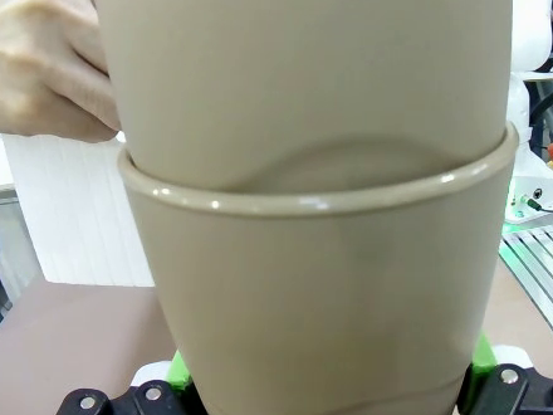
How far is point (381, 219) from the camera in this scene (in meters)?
0.062

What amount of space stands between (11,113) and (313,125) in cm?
17.8

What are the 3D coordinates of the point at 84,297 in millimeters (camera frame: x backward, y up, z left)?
(-533, -115, 240)

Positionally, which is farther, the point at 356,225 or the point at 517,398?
the point at 517,398

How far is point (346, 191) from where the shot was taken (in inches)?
2.44

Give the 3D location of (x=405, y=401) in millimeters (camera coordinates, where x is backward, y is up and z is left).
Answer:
(-81, -38, -25)

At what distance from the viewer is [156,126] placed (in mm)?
66

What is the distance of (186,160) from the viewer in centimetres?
6.6

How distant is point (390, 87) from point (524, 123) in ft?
2.700

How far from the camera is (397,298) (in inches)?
2.72

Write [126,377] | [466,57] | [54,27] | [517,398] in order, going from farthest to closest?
[126,377], [54,27], [517,398], [466,57]

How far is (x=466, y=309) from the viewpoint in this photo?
8.0cm

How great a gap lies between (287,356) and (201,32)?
0.170 ft

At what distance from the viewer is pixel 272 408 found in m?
0.080

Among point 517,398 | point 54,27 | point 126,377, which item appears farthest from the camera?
point 126,377

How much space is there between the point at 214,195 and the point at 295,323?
2.4 cm

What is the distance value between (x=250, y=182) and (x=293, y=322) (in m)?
0.023

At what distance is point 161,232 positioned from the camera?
0.074m

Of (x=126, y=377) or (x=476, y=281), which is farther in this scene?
(x=126, y=377)

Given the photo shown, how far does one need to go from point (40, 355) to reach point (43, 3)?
401 mm

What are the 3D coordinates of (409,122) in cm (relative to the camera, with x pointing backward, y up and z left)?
(-6.0, 1.2, -1.8)

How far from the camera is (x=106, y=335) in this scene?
461 millimetres
